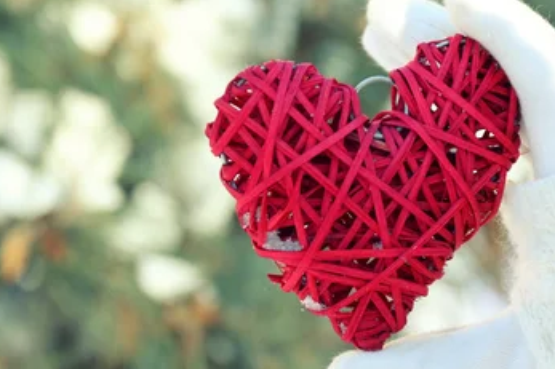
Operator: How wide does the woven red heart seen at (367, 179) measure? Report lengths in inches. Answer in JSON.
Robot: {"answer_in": 3.9}
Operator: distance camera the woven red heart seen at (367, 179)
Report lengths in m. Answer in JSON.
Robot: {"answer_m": 0.485}
